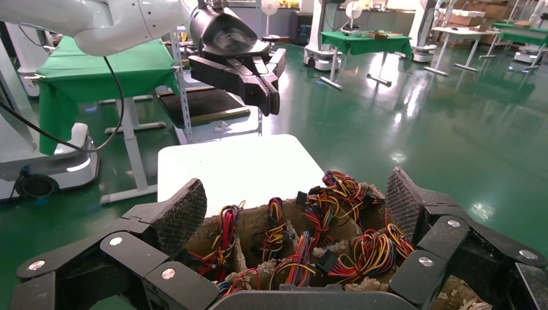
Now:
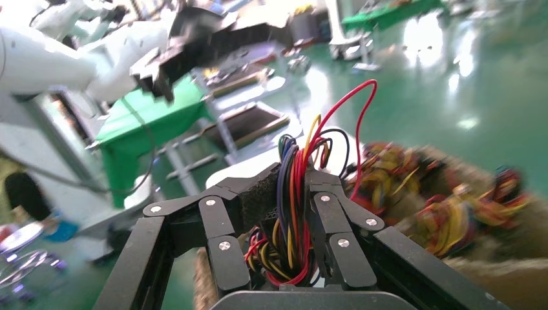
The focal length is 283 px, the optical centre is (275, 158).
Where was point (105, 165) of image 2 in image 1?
[42, 102]
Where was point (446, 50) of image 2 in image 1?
[399, 90]
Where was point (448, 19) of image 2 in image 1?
[408, 64]
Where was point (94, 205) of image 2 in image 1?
[12, 139]
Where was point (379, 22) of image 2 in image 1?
[353, 46]
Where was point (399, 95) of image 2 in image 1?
[351, 118]
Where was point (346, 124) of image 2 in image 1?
[299, 131]
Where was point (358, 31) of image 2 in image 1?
[332, 48]
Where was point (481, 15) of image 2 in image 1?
[435, 69]
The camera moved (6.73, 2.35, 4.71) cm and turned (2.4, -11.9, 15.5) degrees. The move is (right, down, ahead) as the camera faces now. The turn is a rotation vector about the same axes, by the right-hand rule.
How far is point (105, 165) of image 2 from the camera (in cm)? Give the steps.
In image 1: (42, 102)
Lens distortion: small
Corrected for the turn = (42, 102) rotated by (-2.4, 11.9, -15.5) degrees = (123, 169)
Shift in x = 123 - 105 = 18 px
Pixels from centre = 123 - 275 = -152 px
Depth = (focal length * move right - pixels from centre * move ahead) / shift = (283 * 6.73 - (-152) * 4.71) / 18 = (1904.59 - (-715.92)) / 18 = 2620.51 / 18 = 145.6 cm
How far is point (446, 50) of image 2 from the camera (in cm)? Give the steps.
In image 1: (399, 90)
Lens distortion: small
Corrected for the turn = (399, 90) rotated by (-2.4, 11.9, -15.5) degrees = (449, 53)
Shift in x = 449 - 446 = 3 px, too small to triangulate
Depth: about 309.4 cm
